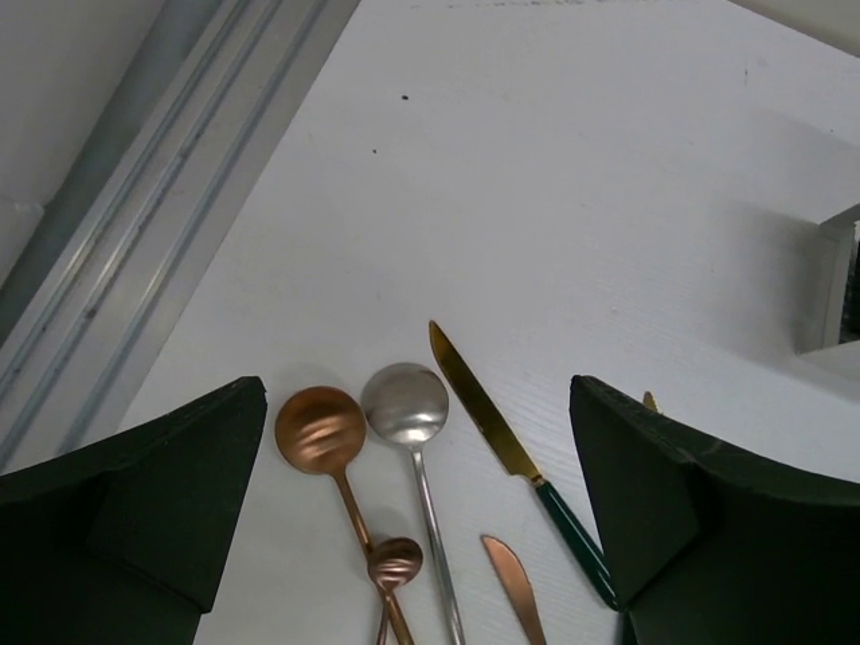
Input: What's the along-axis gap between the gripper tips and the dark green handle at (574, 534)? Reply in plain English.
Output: 1.7 cm.
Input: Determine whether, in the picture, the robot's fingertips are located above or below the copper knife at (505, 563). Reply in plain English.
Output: The robot's fingertips appear above the copper knife at (505, 563) in the picture.
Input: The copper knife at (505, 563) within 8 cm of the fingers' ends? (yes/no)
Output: No
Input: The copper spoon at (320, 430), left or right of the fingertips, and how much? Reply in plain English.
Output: Best guess: 5.5 cm to the left.
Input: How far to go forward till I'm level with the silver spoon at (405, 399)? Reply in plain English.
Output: The silver spoon at (405, 399) is 7.8 cm ahead.
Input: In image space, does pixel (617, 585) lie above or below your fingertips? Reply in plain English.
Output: In the image, pixel (617, 585) is below the fingertips.
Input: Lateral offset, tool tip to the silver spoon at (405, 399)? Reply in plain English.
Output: It comes to 1.0 cm to the left.
